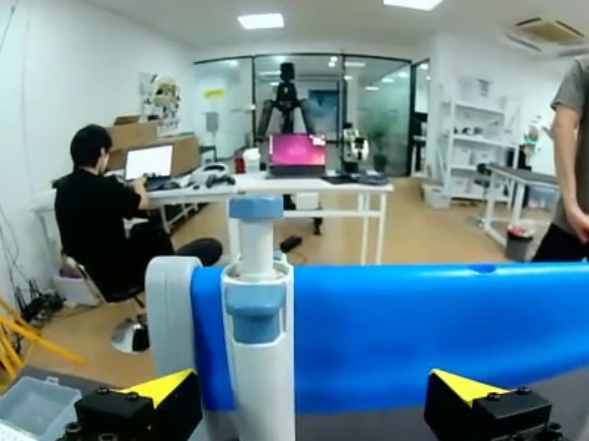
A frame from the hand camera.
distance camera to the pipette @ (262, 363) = 0.1m.
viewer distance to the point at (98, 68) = 2.5m.
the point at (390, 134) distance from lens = 5.4m.
